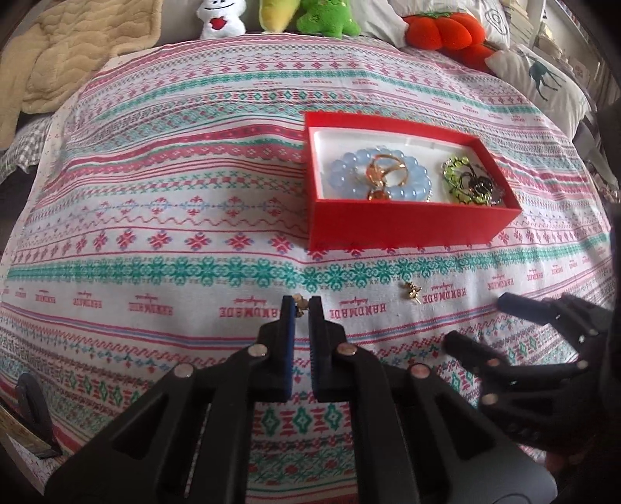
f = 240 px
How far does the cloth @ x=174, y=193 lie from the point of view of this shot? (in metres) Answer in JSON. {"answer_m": 0.171}
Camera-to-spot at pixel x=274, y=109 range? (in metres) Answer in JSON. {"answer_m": 0.231}
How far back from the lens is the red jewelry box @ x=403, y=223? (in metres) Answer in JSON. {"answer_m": 0.147}
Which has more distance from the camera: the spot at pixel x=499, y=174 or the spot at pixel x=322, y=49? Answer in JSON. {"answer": "spot at pixel x=322, y=49"}
